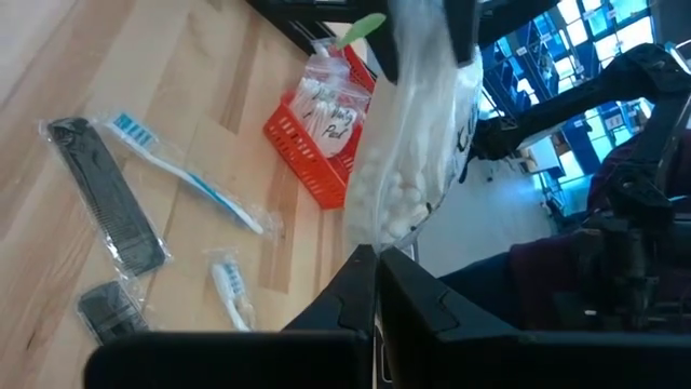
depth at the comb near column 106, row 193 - 25.8 cm
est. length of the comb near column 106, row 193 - 12.7 cm
